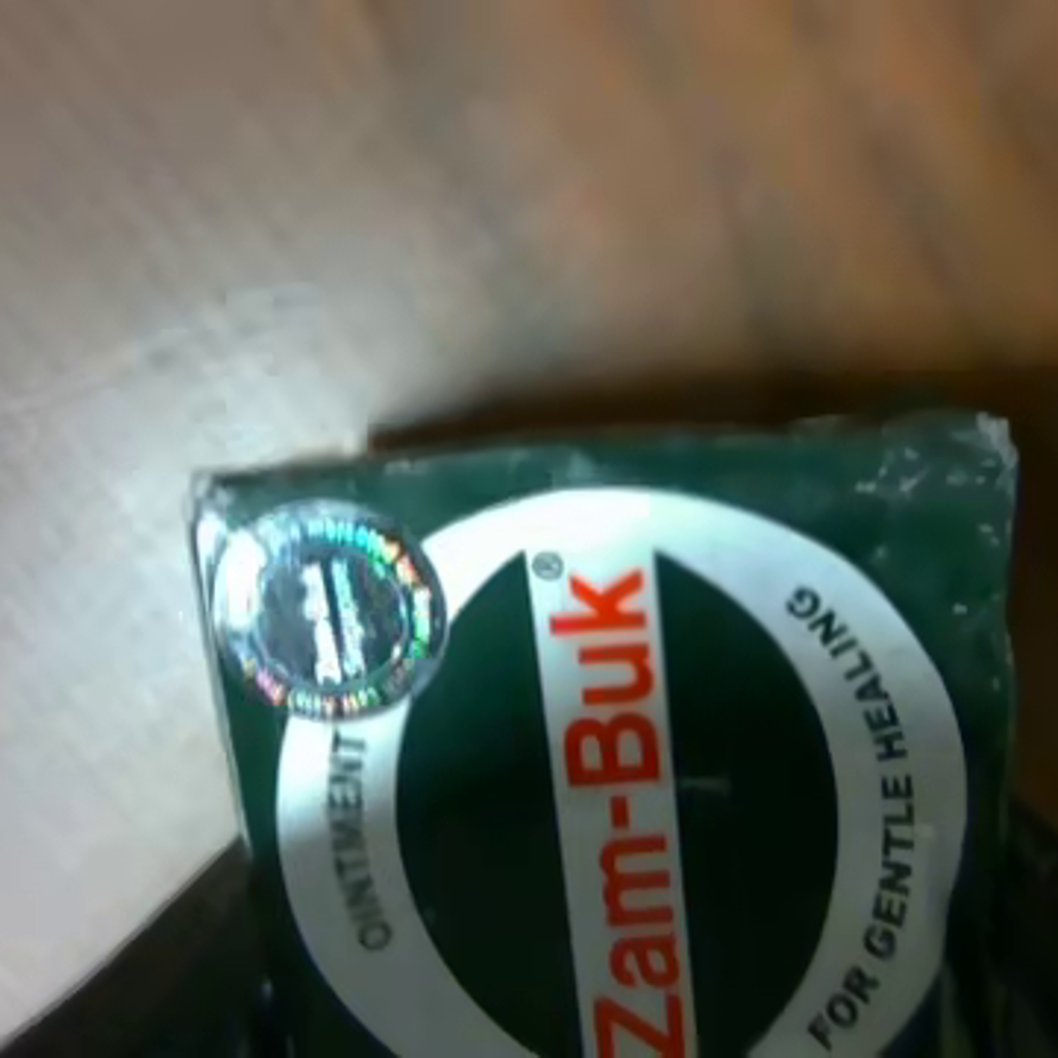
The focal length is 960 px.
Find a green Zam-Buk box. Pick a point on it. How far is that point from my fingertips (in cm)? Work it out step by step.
Where the fingertips would meet: pixel (592, 875), depth: about 9.5 cm
Green Zam-Buk box: pixel (618, 674), depth: about 6.9 cm
Ahead = object depth - fingertip depth = 6.9 - 9.5 = -2.6 cm
Right of the fingertips: about 0.2 cm
Down from the fingertips: about -2.4 cm
Total distance = sqrt(ahead^2 + right^2 + down^2) = sqrt((-2.6)^2 + 0.2^2 + (-2.4)^2) = 3.5 cm
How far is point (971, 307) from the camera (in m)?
0.09
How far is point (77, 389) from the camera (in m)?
0.10
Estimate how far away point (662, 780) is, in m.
0.07
